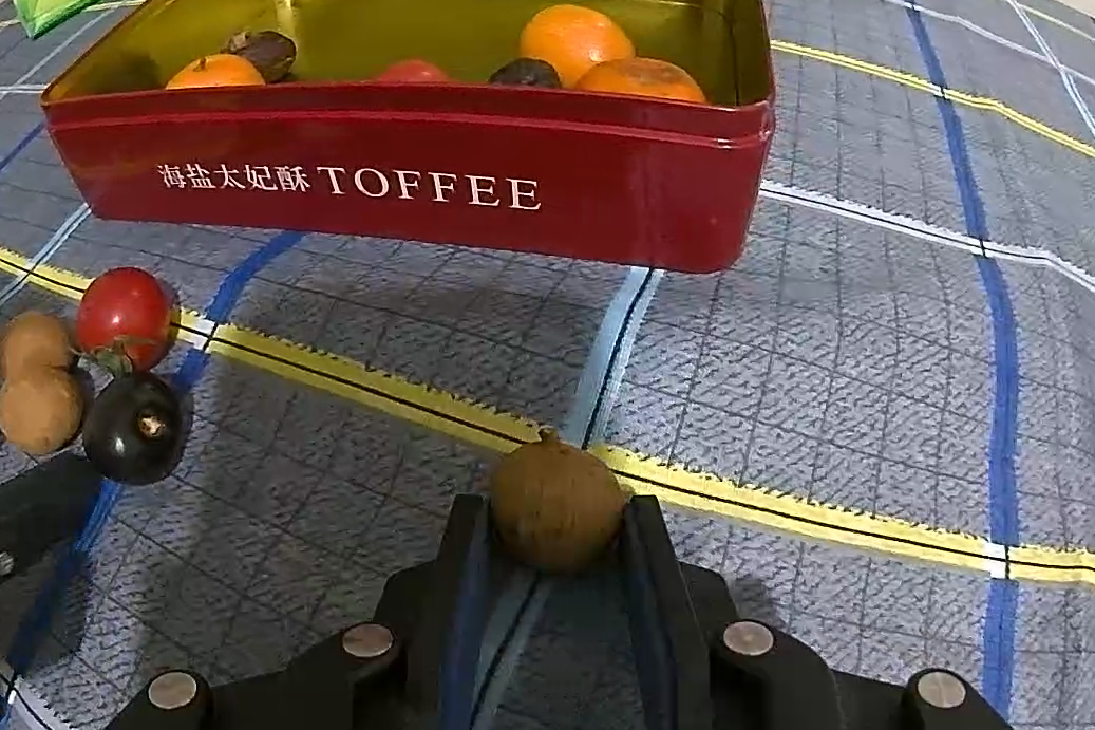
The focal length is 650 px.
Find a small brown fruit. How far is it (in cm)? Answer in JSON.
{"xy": [558, 500], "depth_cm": 11.1}
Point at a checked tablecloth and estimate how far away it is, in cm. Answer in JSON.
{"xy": [1034, 373], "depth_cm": 14.9}
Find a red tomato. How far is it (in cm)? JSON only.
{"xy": [125, 317], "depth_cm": 13.8}
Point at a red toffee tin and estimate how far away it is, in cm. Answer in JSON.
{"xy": [430, 184], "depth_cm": 16.0}
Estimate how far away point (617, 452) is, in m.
0.14
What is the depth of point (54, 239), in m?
0.19
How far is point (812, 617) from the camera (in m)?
0.12
